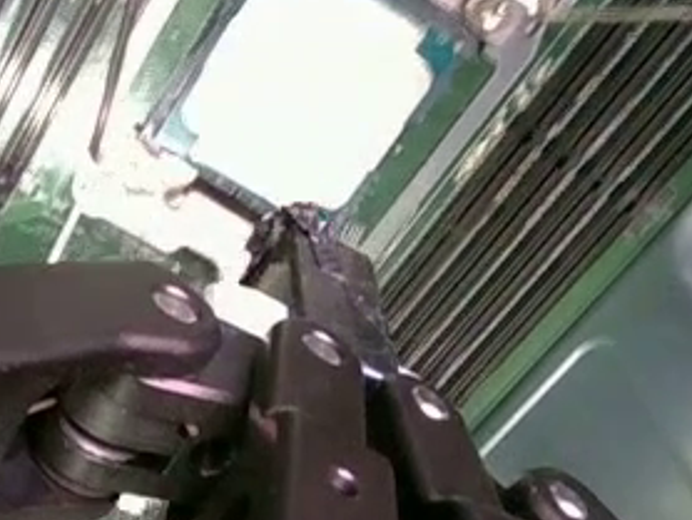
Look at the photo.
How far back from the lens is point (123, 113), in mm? 221 millimeters
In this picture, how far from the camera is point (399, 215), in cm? 23.8 centimeters
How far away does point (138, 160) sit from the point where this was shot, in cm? 22.2 centimeters
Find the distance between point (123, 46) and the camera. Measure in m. 0.215 meters
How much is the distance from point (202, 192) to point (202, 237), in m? 0.011 meters
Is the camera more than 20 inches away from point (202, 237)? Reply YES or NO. NO
